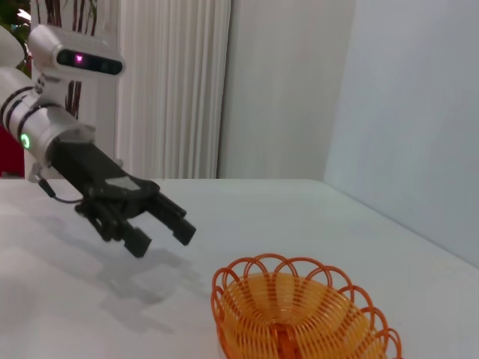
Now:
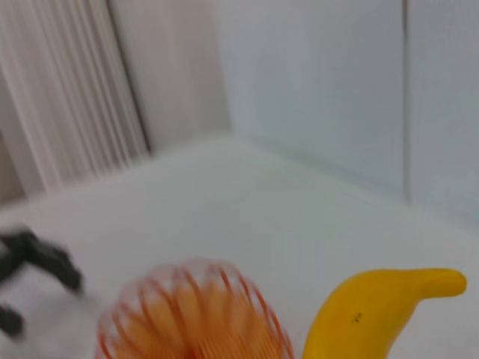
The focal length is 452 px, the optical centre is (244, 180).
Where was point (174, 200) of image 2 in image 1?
[264, 214]
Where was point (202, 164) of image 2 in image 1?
[291, 194]
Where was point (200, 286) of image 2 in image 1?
[301, 281]
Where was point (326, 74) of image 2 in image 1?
[445, 140]
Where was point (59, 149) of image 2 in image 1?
[140, 154]
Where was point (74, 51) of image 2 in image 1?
[183, 74]
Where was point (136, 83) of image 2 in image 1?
[228, 116]
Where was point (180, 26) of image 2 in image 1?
[291, 75]
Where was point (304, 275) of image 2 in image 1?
[392, 309]
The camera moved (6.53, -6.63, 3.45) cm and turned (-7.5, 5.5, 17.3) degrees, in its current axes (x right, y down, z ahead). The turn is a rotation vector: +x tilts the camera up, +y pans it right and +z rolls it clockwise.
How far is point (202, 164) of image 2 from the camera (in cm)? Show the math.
In image 1: (291, 194)
Lens distortion: small
Corrected for the turn = (291, 194) rotated by (7.5, -5.5, -17.3) degrees = (241, 127)
Disparity in x = 241 - 202 = 39 px
Pixels from centre = 241 - 244 = -3 px
Depth = (focal length * move right - pixels from centre * move ahead) / disparity = (452 * 6.53 - (-3) * 3.45) / 39 = (2951.56 - (-10.35)) / 39 = 2961.91 / 39 = 75.9 cm
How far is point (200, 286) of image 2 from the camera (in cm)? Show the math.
In image 1: (301, 281)
Lens distortion: small
Corrected for the turn = (301, 281) rotated by (7.5, -5.5, -17.3) degrees = (275, 206)
Disparity in y = 206 - 286 = -80 px
Pixels from centre = 206 - 180 = 26 px
Depth = (focal length * move down - pixels from centre * move ahead) / disparity = (452 * (-6.63) - 26 * 3.45) / (-80) = (-2996.76 - 89.7) / (-80) = -3086.46 / (-80) = 38.6 cm
